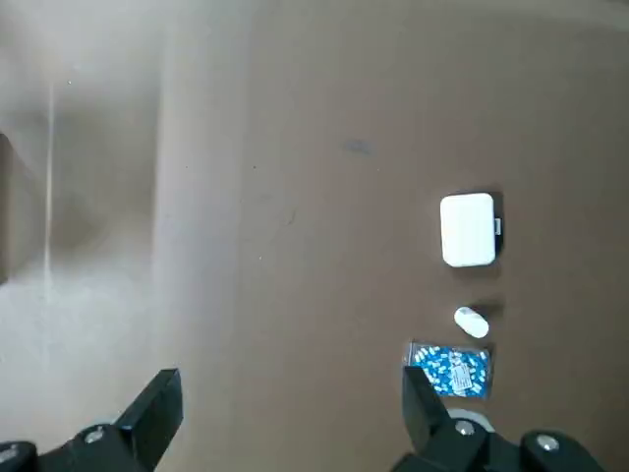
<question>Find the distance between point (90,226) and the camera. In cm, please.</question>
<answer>Point (90,226) sits about 59.0 cm away.</answer>
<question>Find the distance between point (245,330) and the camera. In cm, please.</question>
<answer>Point (245,330) sits about 61.5 cm away.</answer>
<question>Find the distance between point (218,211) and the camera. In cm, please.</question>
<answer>Point (218,211) sits about 59.2 cm away.</answer>
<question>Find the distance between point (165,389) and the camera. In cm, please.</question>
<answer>Point (165,389) sits about 12.5 cm away.</answer>
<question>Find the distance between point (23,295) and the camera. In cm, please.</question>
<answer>Point (23,295) sits about 60.1 cm away.</answer>
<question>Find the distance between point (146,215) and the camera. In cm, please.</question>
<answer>Point (146,215) sits about 59.0 cm away.</answer>
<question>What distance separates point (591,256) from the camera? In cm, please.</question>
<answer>Maybe 61.5 cm.</answer>
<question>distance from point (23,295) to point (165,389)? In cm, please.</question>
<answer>I'd say 63.4 cm.</answer>
